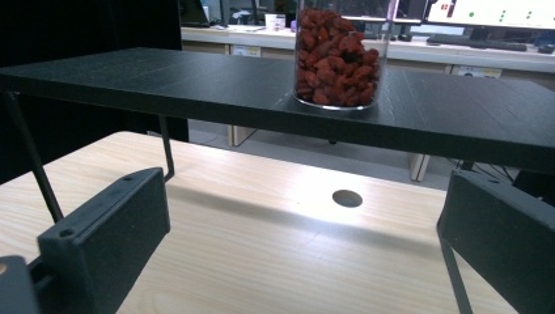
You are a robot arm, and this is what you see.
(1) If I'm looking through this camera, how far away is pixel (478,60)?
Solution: 4.2 ft
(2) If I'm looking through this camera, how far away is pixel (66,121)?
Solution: 4.1 ft
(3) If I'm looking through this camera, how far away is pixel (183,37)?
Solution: 5.8 ft
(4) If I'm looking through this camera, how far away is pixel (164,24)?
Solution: 4.8 ft
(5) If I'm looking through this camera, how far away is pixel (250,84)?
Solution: 0.8 ft
